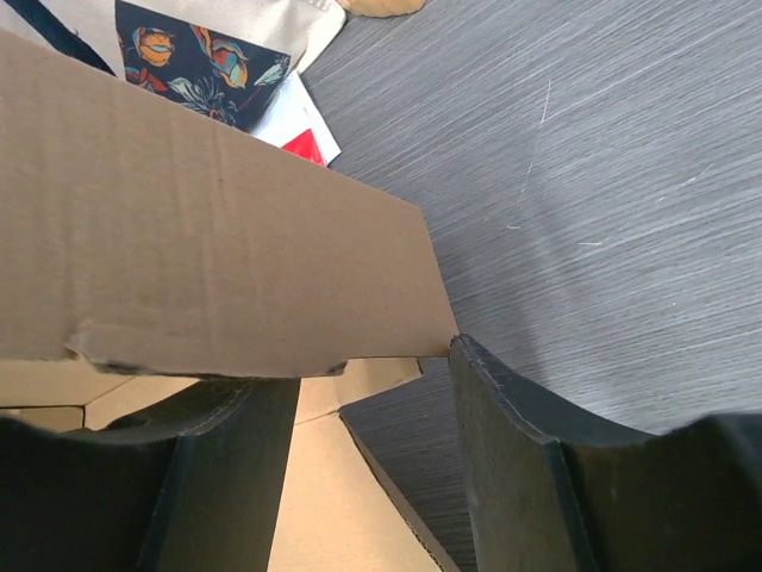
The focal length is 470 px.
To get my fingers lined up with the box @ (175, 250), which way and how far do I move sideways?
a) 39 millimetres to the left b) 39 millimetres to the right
a
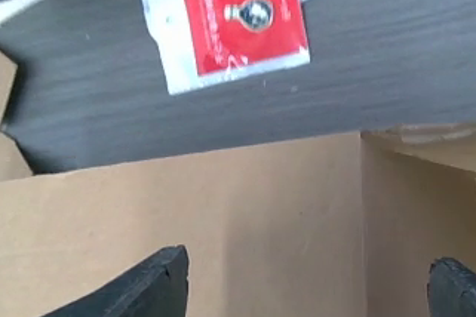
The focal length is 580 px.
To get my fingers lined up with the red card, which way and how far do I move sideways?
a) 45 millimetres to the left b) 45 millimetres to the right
a
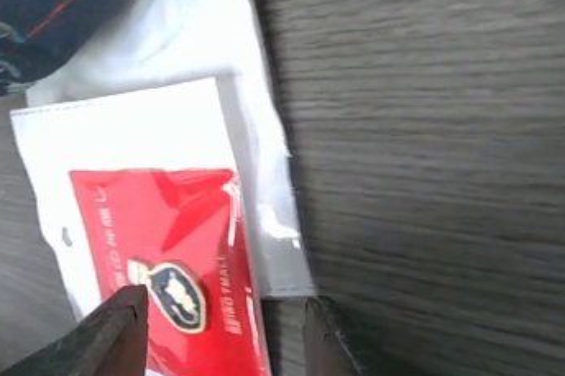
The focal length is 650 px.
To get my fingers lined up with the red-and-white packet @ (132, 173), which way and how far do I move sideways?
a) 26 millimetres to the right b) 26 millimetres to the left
b
